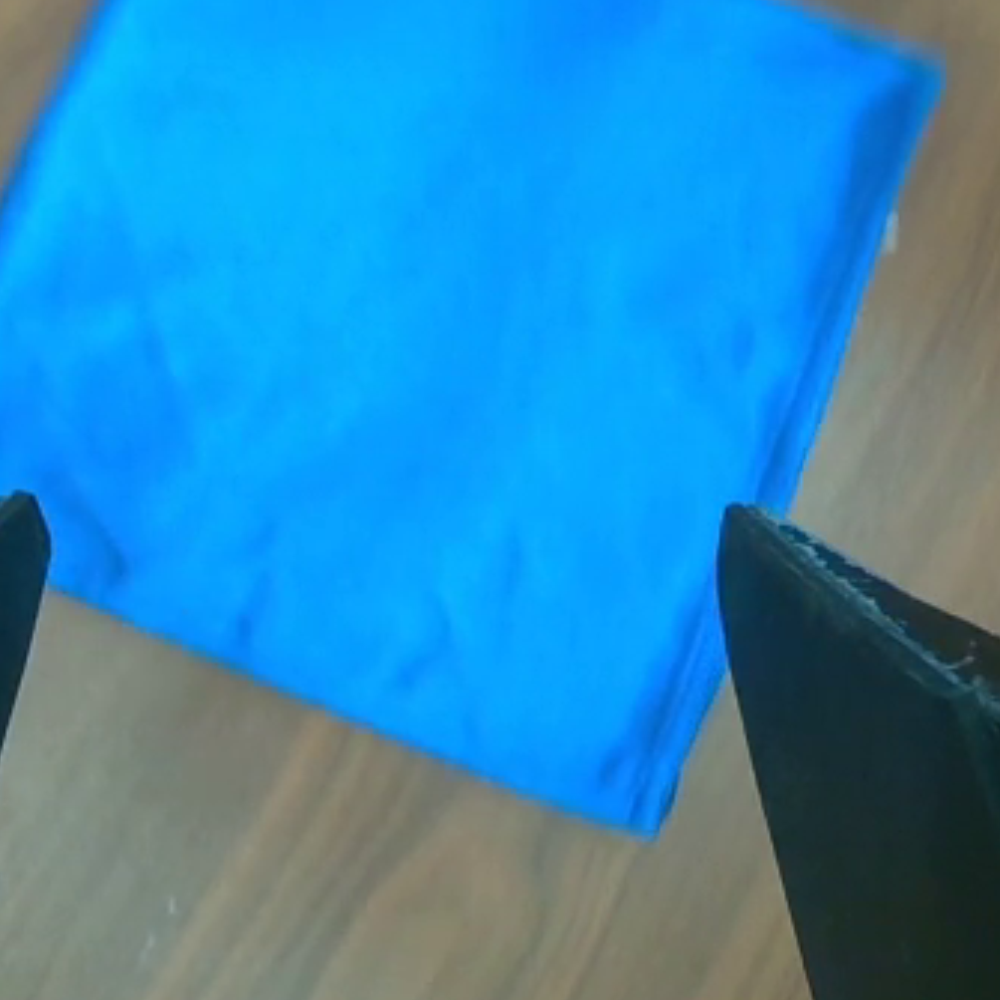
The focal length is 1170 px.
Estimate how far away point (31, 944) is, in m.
0.303
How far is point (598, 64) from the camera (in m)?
0.356
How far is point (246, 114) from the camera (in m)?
0.344
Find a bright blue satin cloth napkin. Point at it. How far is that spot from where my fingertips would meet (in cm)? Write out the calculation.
Where the fingertips would meet: pixel (375, 530), depth ≈ 14.8 cm
Bright blue satin cloth napkin: pixel (425, 261), depth ≈ 34.2 cm
Forward = object depth - fingertip depth = 34.2 - 14.8 = 19.4 cm
Right of the fingertips ≈ 0.4 cm
Down from the fingertips ≈ -4.7 cm
Distance = √(forward² + right² + down²) = √(19.4² + 0.4² + (-4.7)²) = 20.0 cm
